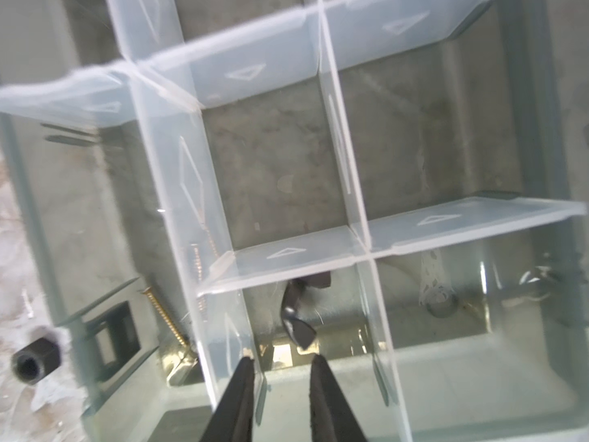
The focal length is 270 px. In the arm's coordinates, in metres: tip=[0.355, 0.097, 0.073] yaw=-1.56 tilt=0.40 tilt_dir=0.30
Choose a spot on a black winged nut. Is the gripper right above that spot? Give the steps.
Black winged nut: pixel (289, 307)
Going straight down, the gripper lands at: (292, 308)
Error right in the image ≈ -0.003 m
Error up in the image ≈ 0.001 m
Image right, in the arm's axes = (cos(yaw), sin(yaw)) = (cos(-1.56), sin(-1.56)) = (0.011, -1.000)
Image up, in the arm's axes = (-sin(yaw), cos(yaw)) = (1.000, 0.011)
Move = error right × image right + error up × image up = -0.003 × (0.011, -1.000) + 0.001 × (1.000, 0.011) = (0.001, 0.003) m
Goal = tip + move = (0.355, 0.097) + (0.001, 0.003) = (0.356, 0.100) m
Distance to move = √(0.001² + 0.003²) = 0.003 m
Lined up (within 0.02 m)? 0.003 < 0.02, so yes
